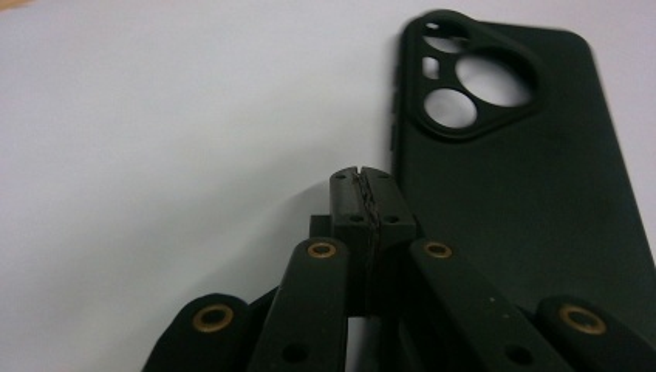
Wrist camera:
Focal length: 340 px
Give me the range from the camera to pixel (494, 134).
Approx. 11.5 cm.
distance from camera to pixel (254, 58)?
Approx. 14.0 cm.
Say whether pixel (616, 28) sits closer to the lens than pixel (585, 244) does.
No.
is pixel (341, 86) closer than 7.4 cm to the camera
No.
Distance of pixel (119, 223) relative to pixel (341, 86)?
Approx. 9.3 cm.
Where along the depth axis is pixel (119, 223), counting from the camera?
Approx. 10.8 cm.
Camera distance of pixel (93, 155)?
Approx. 11.9 cm.
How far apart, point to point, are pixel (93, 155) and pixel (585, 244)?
Approx. 16.4 cm.
